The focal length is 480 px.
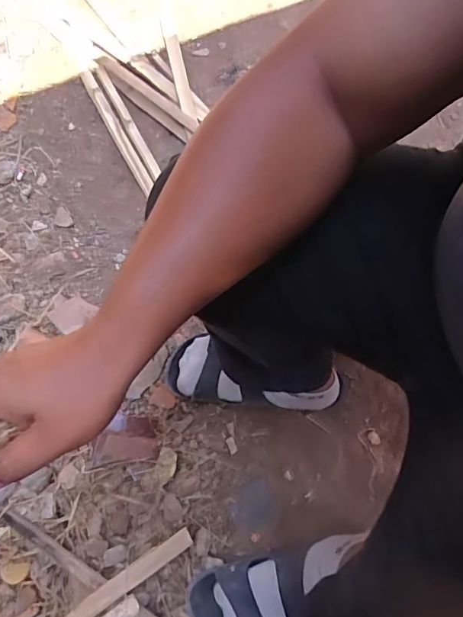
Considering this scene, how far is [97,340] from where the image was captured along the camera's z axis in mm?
322

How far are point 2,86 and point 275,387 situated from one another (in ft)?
2.839

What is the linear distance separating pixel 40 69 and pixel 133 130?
29.8 cm

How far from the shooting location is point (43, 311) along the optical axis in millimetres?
756

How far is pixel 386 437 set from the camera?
2.436ft

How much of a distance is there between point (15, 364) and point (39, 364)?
0.016 meters

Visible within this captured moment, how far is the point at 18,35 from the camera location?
1013 millimetres

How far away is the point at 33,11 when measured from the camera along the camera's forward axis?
41.22 inches

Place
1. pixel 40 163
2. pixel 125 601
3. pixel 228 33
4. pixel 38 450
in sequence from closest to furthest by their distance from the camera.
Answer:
1. pixel 38 450
2. pixel 125 601
3. pixel 40 163
4. pixel 228 33

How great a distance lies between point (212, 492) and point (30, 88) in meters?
0.896

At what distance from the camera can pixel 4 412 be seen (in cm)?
30.2

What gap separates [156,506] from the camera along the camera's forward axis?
0.676 m

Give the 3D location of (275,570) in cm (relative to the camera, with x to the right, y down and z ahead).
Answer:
(5.0, 31.6, 61.0)

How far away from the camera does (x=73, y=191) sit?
0.872m

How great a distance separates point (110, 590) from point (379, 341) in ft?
1.453

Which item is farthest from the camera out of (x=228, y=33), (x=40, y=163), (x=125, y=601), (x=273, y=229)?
(x=228, y=33)

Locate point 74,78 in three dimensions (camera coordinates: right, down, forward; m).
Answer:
(-0.341, -0.500, 0.979)

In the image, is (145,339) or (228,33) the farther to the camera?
(228,33)

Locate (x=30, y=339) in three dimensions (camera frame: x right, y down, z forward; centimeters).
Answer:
(-31.4, 4.7, 72.0)

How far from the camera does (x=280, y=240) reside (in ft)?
1.121

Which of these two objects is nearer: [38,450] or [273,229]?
[38,450]

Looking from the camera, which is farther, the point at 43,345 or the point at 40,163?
the point at 40,163

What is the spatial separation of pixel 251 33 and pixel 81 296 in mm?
716
